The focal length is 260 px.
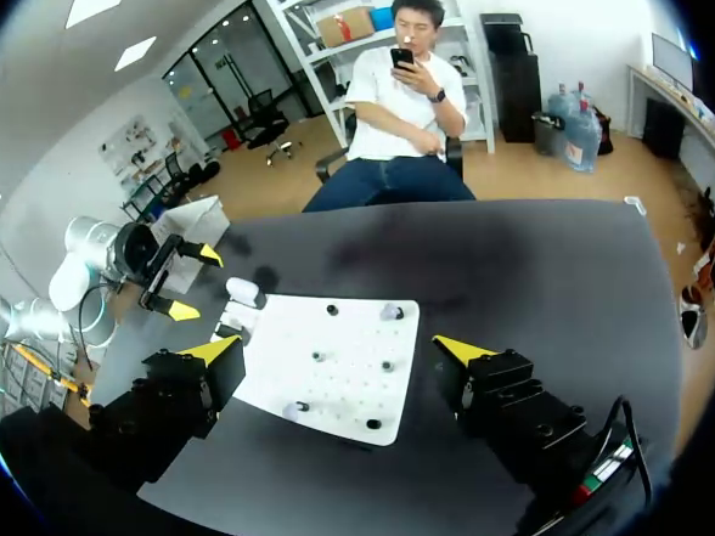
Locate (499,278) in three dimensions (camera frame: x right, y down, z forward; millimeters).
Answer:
(164, 15, 267)

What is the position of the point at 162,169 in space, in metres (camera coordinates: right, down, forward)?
(-3.292, -1.621, 3.193)

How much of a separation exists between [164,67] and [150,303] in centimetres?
557.2

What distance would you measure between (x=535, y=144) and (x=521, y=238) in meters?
1.85

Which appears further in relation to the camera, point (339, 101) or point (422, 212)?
point (339, 101)

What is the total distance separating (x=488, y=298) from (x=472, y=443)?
155 mm

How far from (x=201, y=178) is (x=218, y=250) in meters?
3.89

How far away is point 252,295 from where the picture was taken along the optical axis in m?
0.33

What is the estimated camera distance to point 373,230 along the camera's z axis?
38.7 cm

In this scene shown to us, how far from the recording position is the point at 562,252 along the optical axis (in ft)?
0.82

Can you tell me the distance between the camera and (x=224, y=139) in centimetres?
377.1

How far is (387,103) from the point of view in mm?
853

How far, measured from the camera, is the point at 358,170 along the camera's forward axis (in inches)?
36.58

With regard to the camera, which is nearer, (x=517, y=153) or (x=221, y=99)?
(x=517, y=153)

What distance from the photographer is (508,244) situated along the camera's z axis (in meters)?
0.29

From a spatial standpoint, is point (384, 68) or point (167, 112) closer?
point (384, 68)

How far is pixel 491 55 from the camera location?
45.10 inches

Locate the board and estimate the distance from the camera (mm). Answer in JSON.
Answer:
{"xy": [336, 364], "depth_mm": 269}
